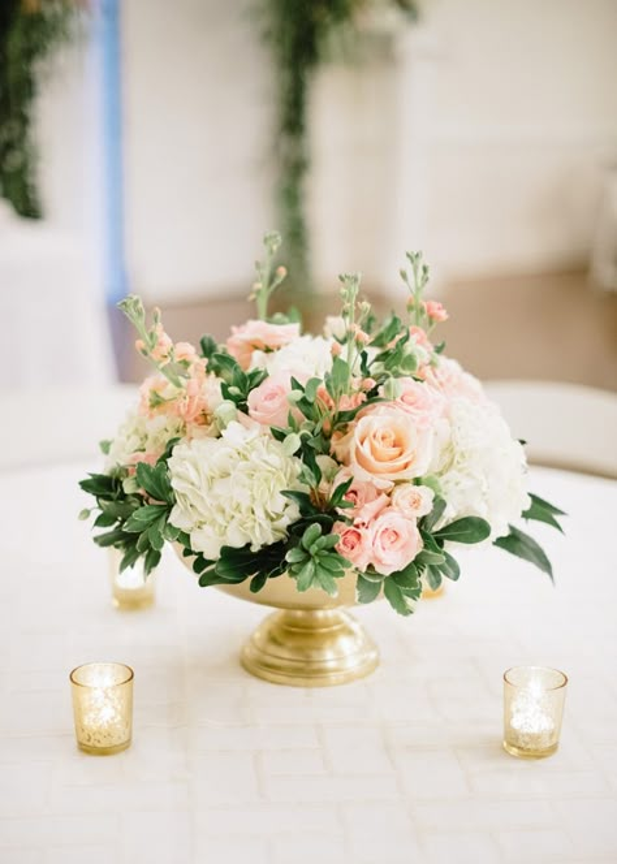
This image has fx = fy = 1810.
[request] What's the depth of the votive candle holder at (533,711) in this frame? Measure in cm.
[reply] 139.9 cm
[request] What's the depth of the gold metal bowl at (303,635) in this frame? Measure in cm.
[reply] 153.1 cm
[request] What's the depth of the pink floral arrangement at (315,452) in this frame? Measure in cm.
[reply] 141.0 cm
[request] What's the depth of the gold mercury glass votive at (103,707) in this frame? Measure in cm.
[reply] 138.5 cm
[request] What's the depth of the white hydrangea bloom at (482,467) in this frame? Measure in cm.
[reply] 141.7 cm
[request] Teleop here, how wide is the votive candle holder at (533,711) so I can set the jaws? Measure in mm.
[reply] 45 mm
